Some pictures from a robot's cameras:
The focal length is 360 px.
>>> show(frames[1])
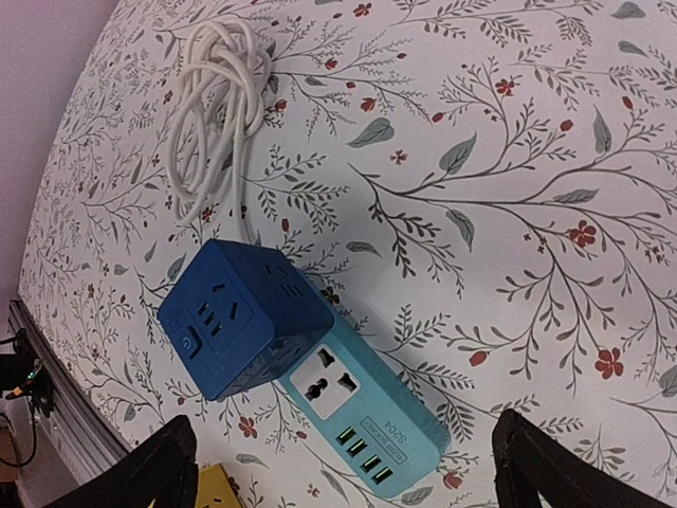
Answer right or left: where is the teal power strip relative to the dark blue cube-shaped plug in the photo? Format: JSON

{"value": "right"}

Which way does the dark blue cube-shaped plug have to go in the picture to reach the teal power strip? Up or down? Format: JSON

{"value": "down"}

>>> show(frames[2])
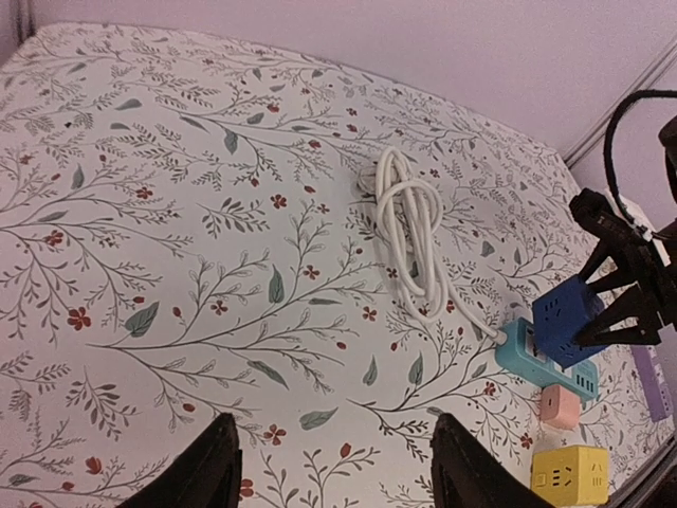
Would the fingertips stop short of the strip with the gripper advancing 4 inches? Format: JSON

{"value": true}

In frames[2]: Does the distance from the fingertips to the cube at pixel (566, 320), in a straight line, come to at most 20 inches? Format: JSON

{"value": true}

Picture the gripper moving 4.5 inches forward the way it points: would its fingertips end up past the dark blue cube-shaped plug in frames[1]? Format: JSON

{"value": true}

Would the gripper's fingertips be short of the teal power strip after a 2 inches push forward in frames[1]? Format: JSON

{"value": true}

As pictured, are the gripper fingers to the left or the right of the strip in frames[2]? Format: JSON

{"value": "left"}

